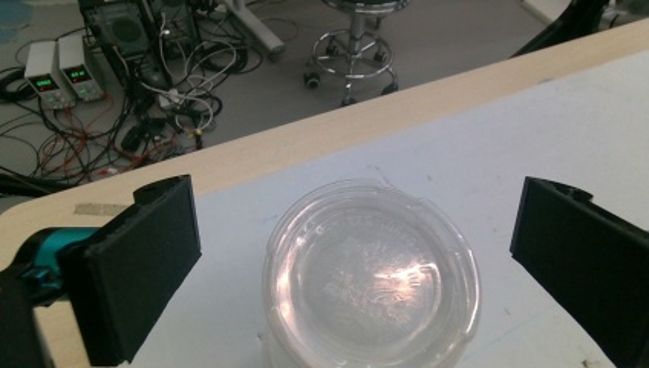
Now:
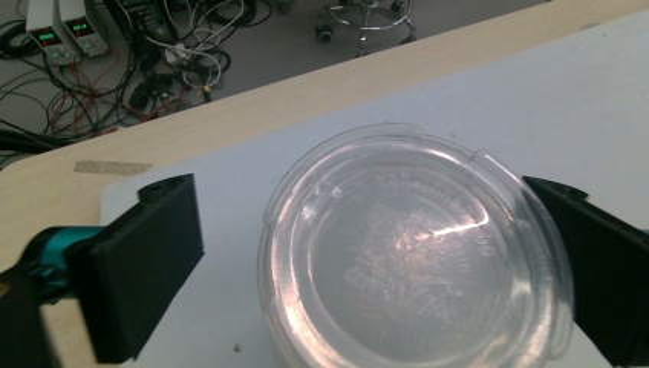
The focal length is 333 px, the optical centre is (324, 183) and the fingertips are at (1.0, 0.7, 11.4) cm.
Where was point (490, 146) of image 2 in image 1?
[462, 187]
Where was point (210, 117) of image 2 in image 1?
[204, 162]
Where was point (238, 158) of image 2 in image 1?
[232, 200]
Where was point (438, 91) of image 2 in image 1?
[415, 138]
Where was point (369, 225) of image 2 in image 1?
[343, 253]
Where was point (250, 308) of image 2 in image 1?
[242, 342]
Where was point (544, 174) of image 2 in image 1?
[507, 210]
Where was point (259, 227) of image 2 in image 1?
[262, 255]
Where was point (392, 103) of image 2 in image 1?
[374, 149]
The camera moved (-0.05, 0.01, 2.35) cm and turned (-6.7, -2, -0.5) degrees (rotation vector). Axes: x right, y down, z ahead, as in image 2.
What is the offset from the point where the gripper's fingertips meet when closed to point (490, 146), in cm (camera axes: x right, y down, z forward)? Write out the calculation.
Same point in image 1: (462, 187)
Lens distortion: small, but the shift is too small to rely on once the turn is undone
Depth by eye: about 28.9 cm
Right of the camera = (x - centre x) * depth / focal length = (490 - 324) * 28.9 / 333 = 14.4 cm
Down from the camera = (y - centre y) * depth / focal length = (146 - 183) * 28.9 / 333 = -3.2 cm
From the fingertips = (right, down, depth) - fingertips = (14.4, -3.2, 28.9) - (1.0, 0.7, 11.4) = (13.4, -3.9, 17.5) cm
Would closing now pinch that exact spot? no
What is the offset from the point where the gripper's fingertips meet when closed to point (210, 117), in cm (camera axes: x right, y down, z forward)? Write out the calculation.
Same point in image 1: (204, 162)
Lens distortion: small
Corrected for the turn = (204, 162) rotated by (6.7, 2, 0.5) degrees = (216, 122)
Parallax in x = 216 - 210 = 6 px, too small to triangulate
Depth by eye: about 32.6 cm
Right of the camera = (x - centre x) * depth / focal length = (210 - 324) * 32.6 / 333 = -11.2 cm
Down from the camera = (y - centre y) * depth / focal length = (117 - 183) * 32.6 / 333 = -6.5 cm
From the fingertips = (right, down, depth) - fingertips = (-11.2, -6.5, 32.6) - (1.0, 0.7, 11.4) = (-12.2, -7.2, 21.2) cm
Would closing now pinch that exact spot? no
